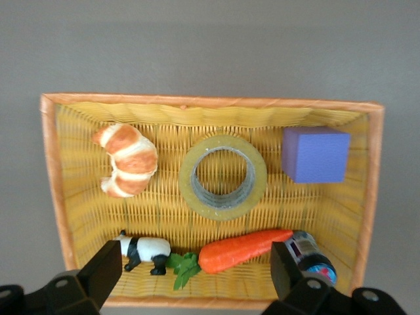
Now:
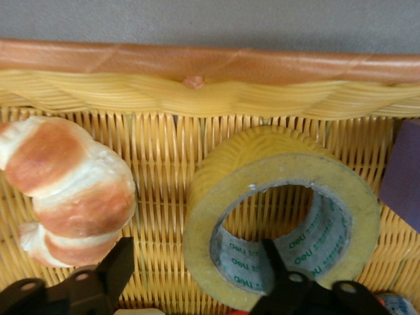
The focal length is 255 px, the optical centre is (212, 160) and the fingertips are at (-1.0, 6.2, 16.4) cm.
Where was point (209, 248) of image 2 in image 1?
[190, 180]
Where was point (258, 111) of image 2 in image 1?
[215, 122]
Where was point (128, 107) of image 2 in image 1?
[156, 121]
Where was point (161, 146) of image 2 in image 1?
[170, 140]
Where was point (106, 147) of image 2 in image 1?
[146, 138]
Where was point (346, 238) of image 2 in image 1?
[253, 177]
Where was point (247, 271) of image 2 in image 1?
[211, 201]
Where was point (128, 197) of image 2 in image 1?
[155, 158]
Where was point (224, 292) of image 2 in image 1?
[198, 206]
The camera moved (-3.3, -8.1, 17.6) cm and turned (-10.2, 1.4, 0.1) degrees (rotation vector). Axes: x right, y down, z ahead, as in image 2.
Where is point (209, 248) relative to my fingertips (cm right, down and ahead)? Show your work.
In image 1: (190, 180)
Lens distortion: small
Without the rotation = (190, 180) rotated by (10.2, -1.4, -0.1) degrees = (184, 135)
Shift in y = 135 - 248 = -113 px
Pixels from centre = 135 - 160 = -25 px
Depth = (focal length · move down - pixels from centre · move ahead) / shift = (255 · (-8.1) - (-25) · 17.6) / (-113) = (-2065.5 - (-440)) / (-113) = -1625.5 / (-113) = 14.4 cm
Right of the camera = (x - centre x) · depth / focal length = (209 - 212) · 14.4 / 255 = -0.2 cm
Down from the camera = (y - centre y) · depth / focal length = (248 - 160) · 14.4 / 255 = 5.0 cm
Offset = (right, down, depth) - fingertips = (-0.2, 5.0, 14.4) - (-1.0, 6.2, 16.4) = (0.8, -1.2, -2.0) cm
Between the fingers? maybe
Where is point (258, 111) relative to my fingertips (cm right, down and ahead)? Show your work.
In image 1: (215, 122)
Lens distortion: small
Without the rotation = (215, 122) rotated by (10.2, -1.4, -0.1) degrees = (209, 74)
Shift in x = 209 - 258 = -49 px
Pixels from centre = 209 - 212 = -3 px
Depth = (focal length · move right - pixels from centre · move ahead) / shift = (255 · (-3.3) - (-3) · 17.6) / (-49) = (-841.5 - (-52.8)) / (-49) = -788.7 / (-49) = 16.1 cm
Right of the camera = (x - centre x) · depth / focal length = (258 - 212) · 16.1 / 255 = 2.9 cm
Down from the camera = (y - centre y) · depth / focal length = (111 - 160) · 16.1 / 255 = -3.1 cm
Offset = (right, down, depth) - fingertips = (2.9, -3.1, 16.1) - (-1.0, 6.2, 16.4) = (3.9, -9.3, -0.3) cm
Between the fingers? no
